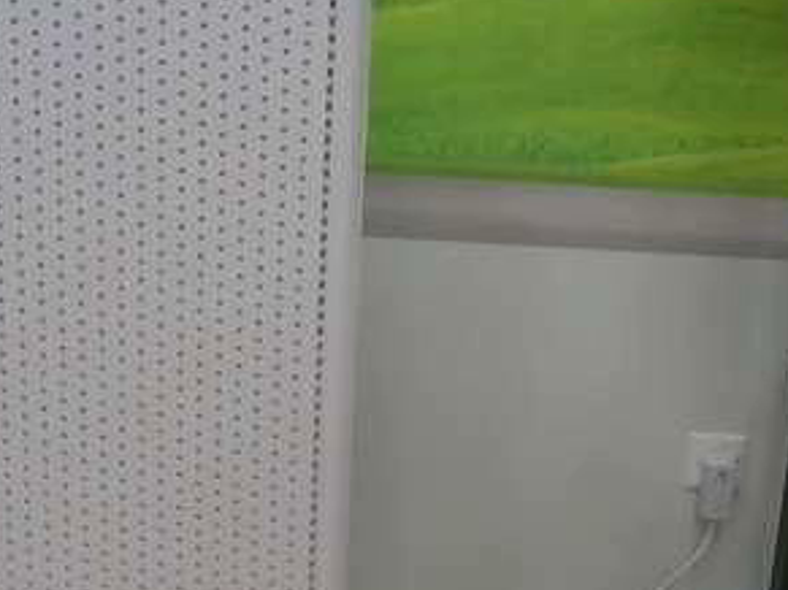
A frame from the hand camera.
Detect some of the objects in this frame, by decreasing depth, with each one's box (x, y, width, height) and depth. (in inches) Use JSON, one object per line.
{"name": "white wall socket", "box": [682, 433, 65, 57], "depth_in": 60.8}
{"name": "white power plug", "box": [685, 433, 62, 89], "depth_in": 60.5}

